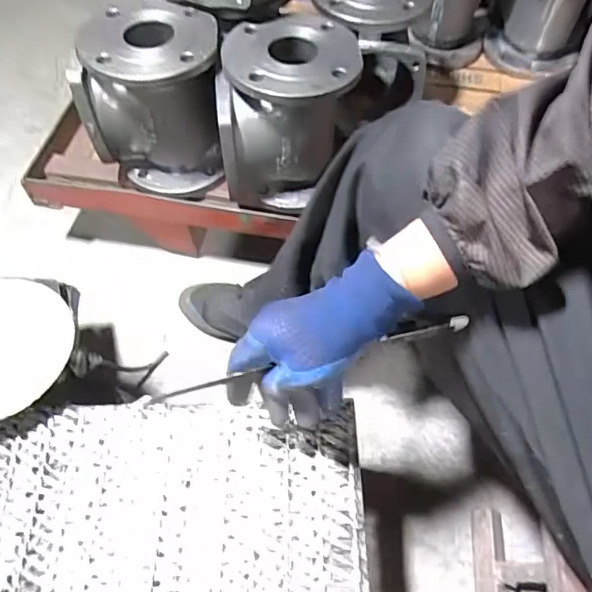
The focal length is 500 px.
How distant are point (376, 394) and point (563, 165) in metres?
0.515

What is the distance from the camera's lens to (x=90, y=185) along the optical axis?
819 mm

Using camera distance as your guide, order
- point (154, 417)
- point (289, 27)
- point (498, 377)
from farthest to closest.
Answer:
point (289, 27) → point (154, 417) → point (498, 377)

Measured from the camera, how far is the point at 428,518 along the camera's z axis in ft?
2.081

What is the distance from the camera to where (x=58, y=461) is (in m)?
0.495

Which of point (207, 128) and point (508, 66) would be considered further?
point (508, 66)

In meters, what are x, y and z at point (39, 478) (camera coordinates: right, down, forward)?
(-0.249, 0.179, 0.487)

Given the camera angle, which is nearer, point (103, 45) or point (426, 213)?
point (426, 213)

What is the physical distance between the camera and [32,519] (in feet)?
1.528

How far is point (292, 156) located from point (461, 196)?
18.59 inches

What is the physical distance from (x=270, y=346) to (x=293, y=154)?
0.453 meters

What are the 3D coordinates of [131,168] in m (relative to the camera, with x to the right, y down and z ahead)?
(-0.255, -0.196, 0.819)

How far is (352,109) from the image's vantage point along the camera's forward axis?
2.865 feet

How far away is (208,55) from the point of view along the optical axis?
26.19 inches

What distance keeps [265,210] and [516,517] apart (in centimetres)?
56.5

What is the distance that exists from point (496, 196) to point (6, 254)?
86.9cm

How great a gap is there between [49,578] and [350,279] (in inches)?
14.84

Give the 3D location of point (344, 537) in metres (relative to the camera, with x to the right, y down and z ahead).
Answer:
(0.045, 0.222, 0.444)

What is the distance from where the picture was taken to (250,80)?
2.110ft

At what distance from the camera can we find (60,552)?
450 mm

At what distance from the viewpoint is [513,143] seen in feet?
1.005

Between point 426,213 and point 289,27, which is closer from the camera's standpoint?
point 426,213

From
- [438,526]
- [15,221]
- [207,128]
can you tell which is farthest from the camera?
[15,221]
